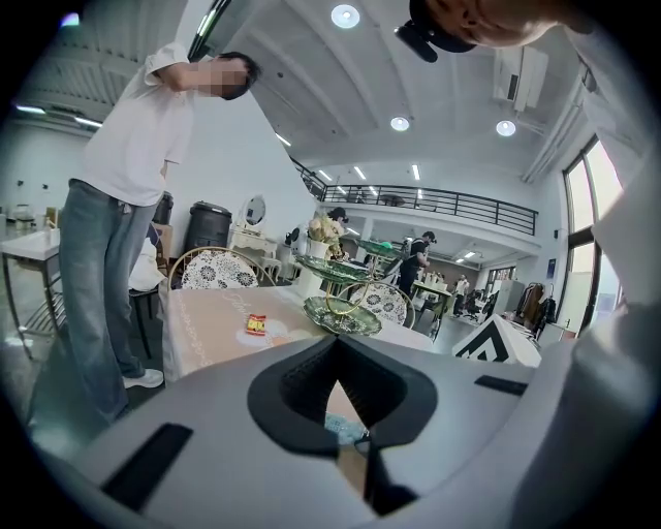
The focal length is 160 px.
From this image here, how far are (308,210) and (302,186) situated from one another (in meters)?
0.652

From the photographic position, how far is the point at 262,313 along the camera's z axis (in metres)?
0.404

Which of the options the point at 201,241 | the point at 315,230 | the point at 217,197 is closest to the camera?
the point at 315,230

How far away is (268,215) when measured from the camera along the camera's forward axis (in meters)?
3.126

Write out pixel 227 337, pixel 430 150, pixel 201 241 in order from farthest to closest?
pixel 430 150
pixel 201 241
pixel 227 337

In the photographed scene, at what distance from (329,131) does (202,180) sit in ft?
16.129

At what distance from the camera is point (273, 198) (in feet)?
10.225

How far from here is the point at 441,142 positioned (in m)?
3.434

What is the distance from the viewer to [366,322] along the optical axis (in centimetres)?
47.3

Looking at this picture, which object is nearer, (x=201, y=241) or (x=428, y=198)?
(x=201, y=241)

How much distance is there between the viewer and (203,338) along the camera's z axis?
0.757 feet

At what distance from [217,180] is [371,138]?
490.7 centimetres

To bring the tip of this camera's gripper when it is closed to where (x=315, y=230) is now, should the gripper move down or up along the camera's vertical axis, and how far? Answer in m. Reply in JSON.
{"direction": "up", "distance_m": 0.171}

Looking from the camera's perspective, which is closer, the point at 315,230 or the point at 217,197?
the point at 315,230

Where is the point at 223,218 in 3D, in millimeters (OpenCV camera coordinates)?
(-1482, -580, 1831)

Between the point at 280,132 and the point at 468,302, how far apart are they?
9.744m

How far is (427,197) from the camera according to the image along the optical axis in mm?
4275

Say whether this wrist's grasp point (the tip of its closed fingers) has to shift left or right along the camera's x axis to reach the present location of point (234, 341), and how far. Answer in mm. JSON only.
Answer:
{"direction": "left", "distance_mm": 202}

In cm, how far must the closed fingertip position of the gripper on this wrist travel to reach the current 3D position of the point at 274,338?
27.6

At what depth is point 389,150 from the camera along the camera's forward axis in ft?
14.539

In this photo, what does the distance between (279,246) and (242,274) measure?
2.631 m

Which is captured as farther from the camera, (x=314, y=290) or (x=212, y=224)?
(x=212, y=224)

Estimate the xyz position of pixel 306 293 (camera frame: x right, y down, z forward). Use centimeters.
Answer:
(-10.9, 13.4, 62.5)

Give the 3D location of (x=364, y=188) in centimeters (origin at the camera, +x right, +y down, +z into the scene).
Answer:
(118.3, -275.3, 553.7)

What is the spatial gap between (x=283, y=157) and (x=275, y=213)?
4.169 ft

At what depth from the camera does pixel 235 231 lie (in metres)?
2.367

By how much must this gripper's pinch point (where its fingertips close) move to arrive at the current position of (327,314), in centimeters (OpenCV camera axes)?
(-2.3, 11.1, 35.5)
